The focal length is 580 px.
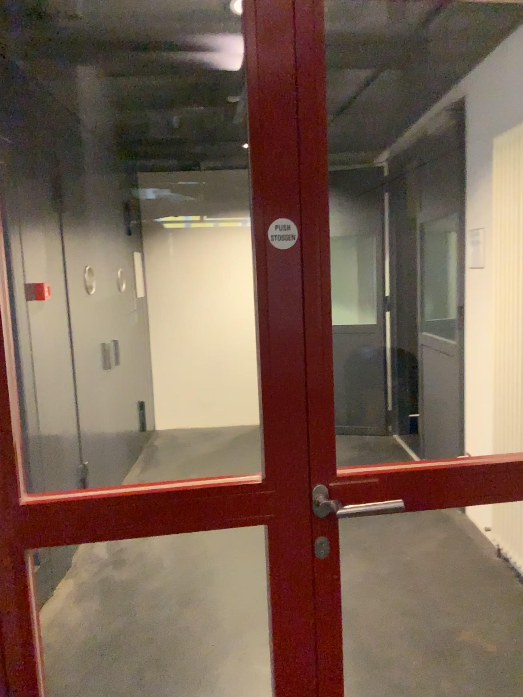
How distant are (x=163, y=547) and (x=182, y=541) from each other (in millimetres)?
130

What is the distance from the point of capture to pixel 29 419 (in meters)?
2.90

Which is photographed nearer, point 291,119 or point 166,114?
point 291,119

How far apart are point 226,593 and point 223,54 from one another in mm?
2545

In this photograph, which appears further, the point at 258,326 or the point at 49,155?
the point at 49,155

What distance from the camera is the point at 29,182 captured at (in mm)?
2750

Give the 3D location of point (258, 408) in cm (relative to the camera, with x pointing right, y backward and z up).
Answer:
(0, -115, -13)

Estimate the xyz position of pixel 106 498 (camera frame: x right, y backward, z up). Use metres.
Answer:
(-0.30, -1.14, -0.31)

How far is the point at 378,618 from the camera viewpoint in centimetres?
252

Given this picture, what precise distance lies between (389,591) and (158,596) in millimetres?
1110

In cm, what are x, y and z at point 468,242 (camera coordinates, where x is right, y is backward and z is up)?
(113, -313, 53)

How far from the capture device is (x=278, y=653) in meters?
1.26

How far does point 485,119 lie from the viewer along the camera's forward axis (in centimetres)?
289

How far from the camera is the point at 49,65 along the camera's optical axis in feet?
8.96

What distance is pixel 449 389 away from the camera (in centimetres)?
375

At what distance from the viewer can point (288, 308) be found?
114 centimetres

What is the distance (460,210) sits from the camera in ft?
10.8

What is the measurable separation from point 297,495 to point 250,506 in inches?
3.8

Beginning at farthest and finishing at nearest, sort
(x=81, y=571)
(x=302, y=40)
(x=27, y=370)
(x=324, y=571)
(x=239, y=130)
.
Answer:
(x=239, y=130), (x=81, y=571), (x=27, y=370), (x=324, y=571), (x=302, y=40)

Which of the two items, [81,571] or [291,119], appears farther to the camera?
[81,571]

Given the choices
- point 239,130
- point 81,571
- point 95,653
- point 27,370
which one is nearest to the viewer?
point 95,653

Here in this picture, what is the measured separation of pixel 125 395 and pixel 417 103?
9.73ft

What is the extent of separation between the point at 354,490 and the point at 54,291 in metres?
2.40
